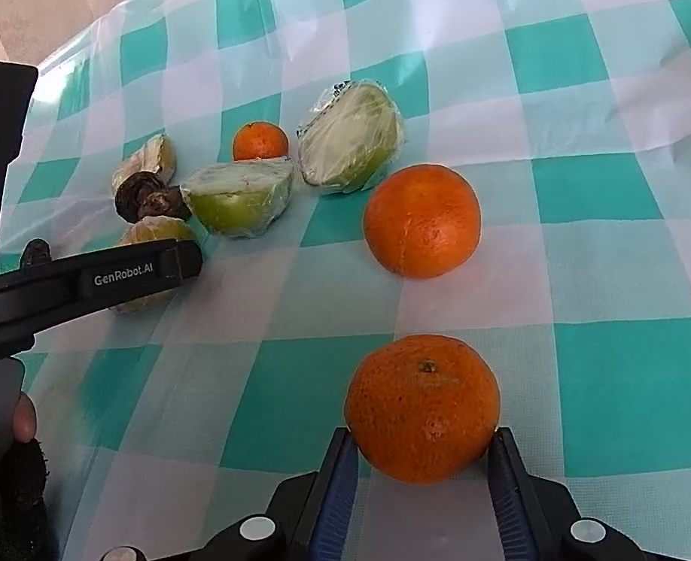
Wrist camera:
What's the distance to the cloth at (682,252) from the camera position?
In camera coordinates, the cloth at (682,252) has a depth of 15.1 cm.
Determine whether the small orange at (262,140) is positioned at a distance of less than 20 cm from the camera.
nope
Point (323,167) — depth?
The picture puts point (323,167) at a depth of 23.5 cm.
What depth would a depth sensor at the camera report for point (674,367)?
Looking through the camera, point (674,367) is about 11.9 cm away.
